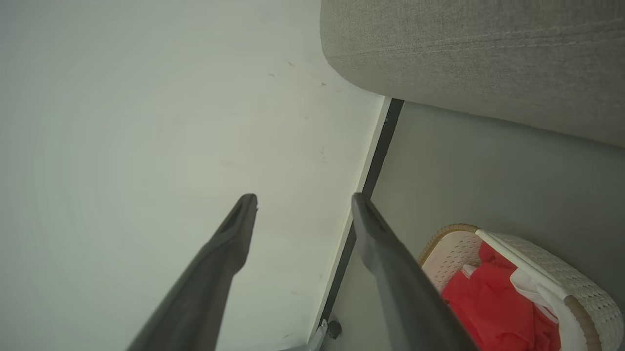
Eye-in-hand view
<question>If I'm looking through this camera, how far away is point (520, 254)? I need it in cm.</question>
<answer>27.1cm</answer>
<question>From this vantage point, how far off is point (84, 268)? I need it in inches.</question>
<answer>26.2in</answer>
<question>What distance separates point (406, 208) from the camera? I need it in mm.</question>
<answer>644mm</answer>
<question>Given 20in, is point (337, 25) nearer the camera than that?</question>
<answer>yes</answer>
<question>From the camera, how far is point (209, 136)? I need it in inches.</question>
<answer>23.1in</answer>
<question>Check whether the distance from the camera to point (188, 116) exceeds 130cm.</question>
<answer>no</answer>
